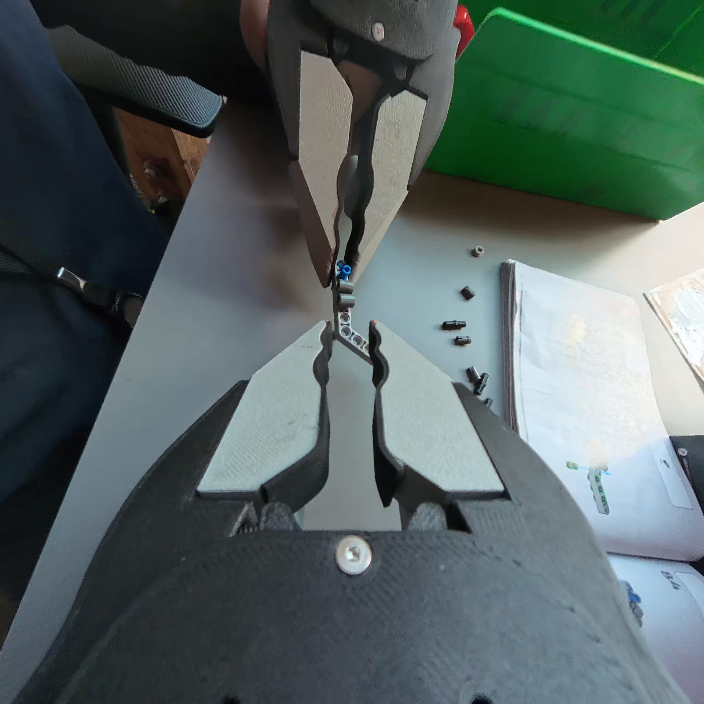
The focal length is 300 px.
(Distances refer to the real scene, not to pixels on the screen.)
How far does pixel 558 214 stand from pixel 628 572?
274 mm

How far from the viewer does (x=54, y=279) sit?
171mm

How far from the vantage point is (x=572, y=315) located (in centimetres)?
23.1

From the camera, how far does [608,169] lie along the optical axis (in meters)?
0.238

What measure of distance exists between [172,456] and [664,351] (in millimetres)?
353

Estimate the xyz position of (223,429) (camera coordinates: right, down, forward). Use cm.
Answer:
(-3.4, 2.0, 7.8)

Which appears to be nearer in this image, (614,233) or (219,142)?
(219,142)

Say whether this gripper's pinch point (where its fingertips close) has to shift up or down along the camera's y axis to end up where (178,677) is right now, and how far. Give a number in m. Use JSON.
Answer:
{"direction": "down", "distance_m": 0.056}

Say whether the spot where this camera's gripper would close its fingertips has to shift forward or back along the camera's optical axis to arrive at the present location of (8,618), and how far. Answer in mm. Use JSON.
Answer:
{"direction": "forward", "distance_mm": 237}

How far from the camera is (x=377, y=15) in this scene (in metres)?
0.127

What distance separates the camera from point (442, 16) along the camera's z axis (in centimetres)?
13.5

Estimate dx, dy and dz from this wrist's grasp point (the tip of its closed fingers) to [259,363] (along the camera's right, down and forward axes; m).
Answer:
(-0.055, 0.021, 0.024)

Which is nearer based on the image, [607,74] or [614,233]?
[607,74]

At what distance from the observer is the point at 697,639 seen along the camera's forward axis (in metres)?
0.160

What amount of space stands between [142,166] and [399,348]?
1.155 m

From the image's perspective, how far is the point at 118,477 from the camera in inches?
5.77

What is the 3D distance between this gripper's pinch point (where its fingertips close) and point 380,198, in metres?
0.070

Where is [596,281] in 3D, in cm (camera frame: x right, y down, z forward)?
(21.1, -6.1, 25.5)

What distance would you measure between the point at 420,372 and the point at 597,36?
1.488 ft

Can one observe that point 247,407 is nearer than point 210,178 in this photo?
Yes

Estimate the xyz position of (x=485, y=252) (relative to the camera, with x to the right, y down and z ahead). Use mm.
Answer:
(108, -81, 240)

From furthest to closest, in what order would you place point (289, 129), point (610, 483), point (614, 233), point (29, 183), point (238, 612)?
point (614, 233) → point (610, 483) → point (29, 183) → point (289, 129) → point (238, 612)

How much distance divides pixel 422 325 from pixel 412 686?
0.611 ft

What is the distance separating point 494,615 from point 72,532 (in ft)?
0.599

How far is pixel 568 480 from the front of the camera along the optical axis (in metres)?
0.180

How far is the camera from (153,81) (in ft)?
1.018

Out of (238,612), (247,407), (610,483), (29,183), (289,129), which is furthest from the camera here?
(610,483)
